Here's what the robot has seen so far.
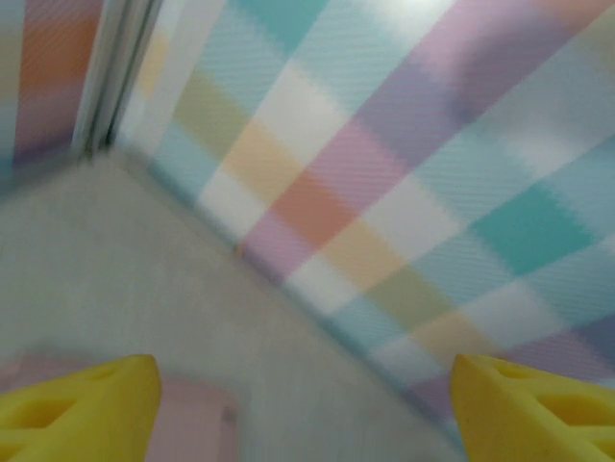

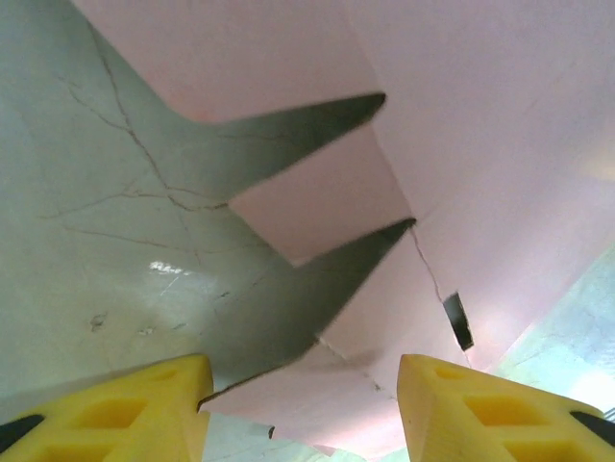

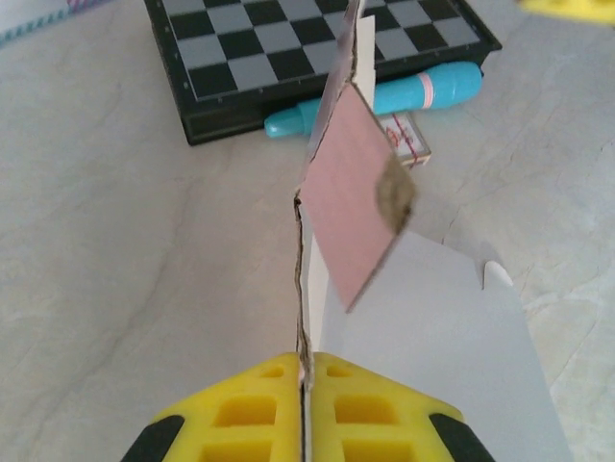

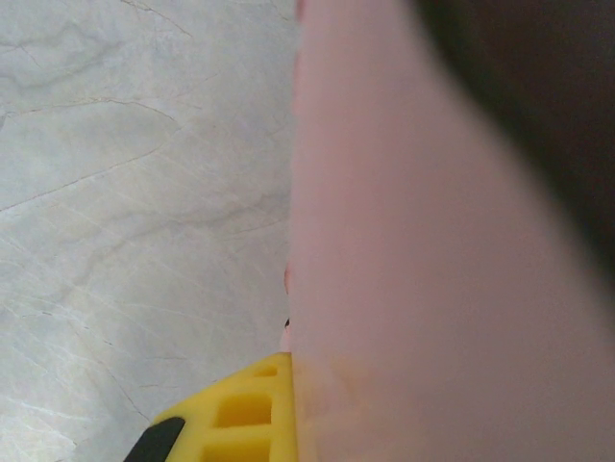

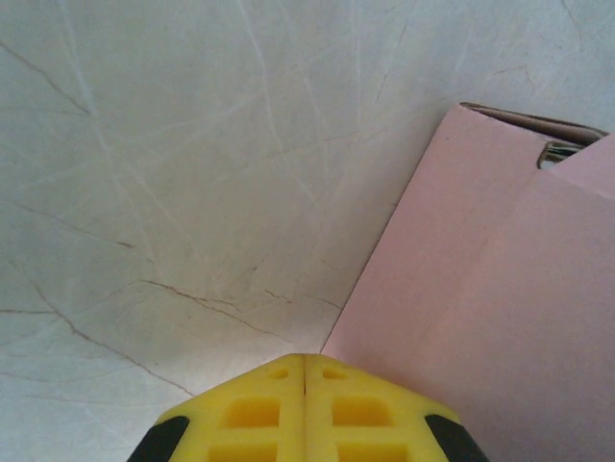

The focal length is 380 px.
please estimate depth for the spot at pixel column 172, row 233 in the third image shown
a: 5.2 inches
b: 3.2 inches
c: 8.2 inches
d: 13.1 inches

d

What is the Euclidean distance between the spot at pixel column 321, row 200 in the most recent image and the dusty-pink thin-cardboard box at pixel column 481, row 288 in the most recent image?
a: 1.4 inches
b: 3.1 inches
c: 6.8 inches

a

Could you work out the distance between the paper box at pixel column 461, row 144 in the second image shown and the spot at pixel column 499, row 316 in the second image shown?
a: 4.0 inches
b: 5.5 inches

a

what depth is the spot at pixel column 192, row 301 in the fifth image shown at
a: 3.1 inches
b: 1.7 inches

a

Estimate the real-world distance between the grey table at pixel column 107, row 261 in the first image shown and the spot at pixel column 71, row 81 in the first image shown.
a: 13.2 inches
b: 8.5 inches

b

